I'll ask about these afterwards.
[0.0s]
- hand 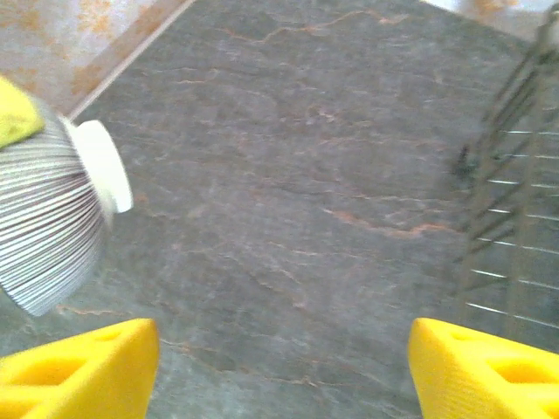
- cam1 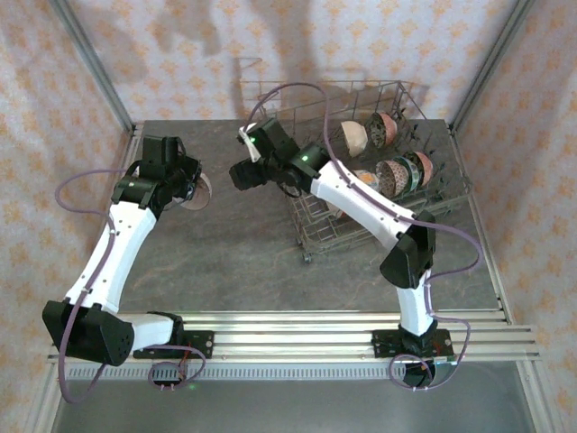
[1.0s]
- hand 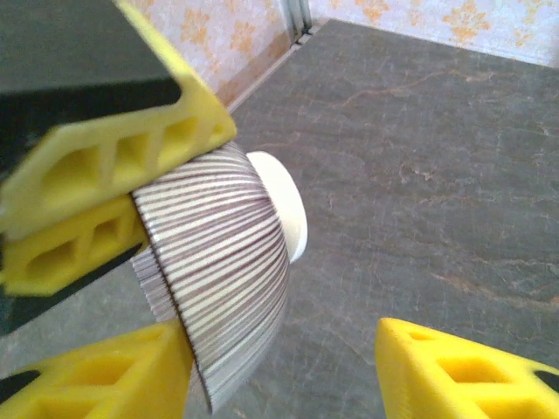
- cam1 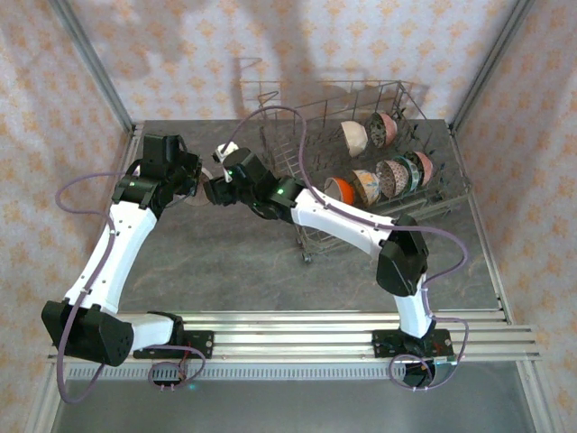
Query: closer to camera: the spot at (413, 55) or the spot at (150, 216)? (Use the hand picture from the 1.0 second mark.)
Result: The spot at (150, 216)
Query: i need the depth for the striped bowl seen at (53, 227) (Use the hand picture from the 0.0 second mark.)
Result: Approx. 130 millimeters
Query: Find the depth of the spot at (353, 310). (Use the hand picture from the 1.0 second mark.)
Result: Approx. 324 millimeters
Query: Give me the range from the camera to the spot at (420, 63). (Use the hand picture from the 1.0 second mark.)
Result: Approx. 475 millimeters
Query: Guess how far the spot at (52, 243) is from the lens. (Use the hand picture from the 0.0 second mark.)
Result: Approx. 131 millimeters
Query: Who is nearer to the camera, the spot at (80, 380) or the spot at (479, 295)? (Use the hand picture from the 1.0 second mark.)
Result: The spot at (80, 380)
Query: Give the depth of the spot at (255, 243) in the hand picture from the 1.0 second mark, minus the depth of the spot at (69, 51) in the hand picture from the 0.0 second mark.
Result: -400 millimeters
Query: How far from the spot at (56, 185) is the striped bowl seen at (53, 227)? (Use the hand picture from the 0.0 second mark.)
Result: Approx. 16 millimeters
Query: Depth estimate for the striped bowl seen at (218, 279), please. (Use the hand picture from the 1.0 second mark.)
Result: Approx. 80 millimeters
